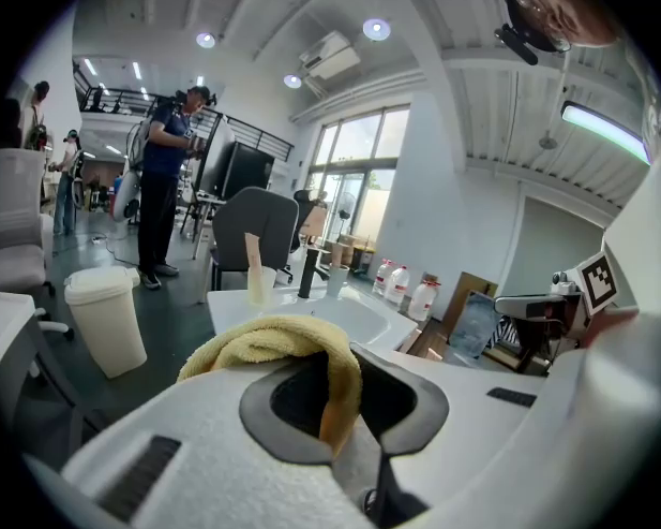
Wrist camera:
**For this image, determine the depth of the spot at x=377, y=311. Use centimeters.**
Approximately 61.1 cm

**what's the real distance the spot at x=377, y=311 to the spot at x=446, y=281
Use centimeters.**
Approximately 245.7 cm

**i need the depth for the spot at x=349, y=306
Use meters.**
Approximately 0.632 m

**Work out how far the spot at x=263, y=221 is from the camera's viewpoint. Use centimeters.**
Approximately 72.9 cm

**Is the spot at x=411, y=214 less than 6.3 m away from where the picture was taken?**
Yes

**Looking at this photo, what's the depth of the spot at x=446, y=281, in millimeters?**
Approximately 2347 mm

